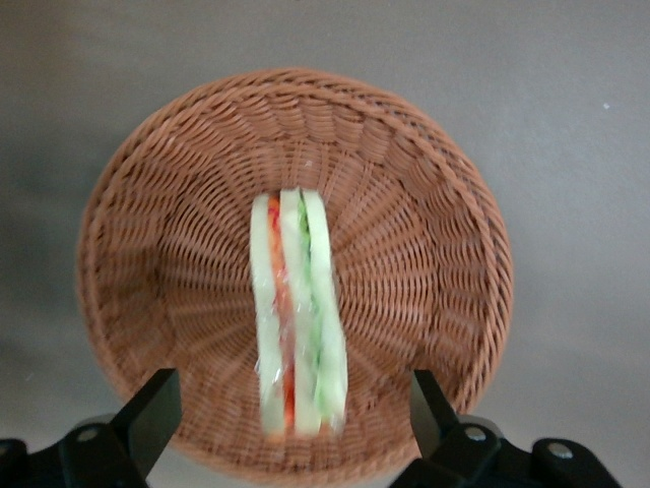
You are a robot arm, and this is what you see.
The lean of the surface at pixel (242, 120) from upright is 29°.
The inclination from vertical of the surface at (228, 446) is 32°.
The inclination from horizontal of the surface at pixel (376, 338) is 3°.
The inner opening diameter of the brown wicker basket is 0.272 meters.
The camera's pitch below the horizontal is 78°.
